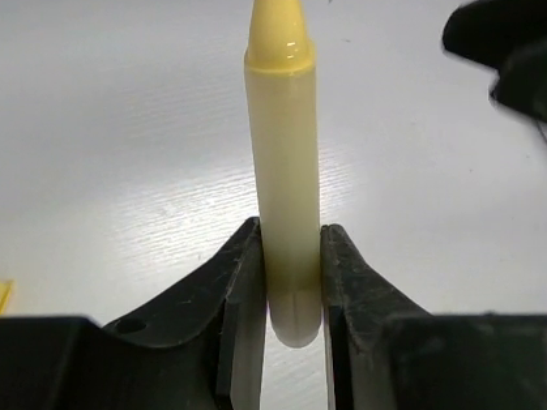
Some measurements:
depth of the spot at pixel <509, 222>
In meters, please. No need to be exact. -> 0.48 m
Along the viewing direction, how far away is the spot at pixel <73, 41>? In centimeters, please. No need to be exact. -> 41 cm
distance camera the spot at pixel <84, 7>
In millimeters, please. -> 427 mm
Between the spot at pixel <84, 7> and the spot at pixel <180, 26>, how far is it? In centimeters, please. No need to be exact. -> 8 cm
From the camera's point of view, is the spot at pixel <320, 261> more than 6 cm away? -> Yep
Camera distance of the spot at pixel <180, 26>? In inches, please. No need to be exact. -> 18 in
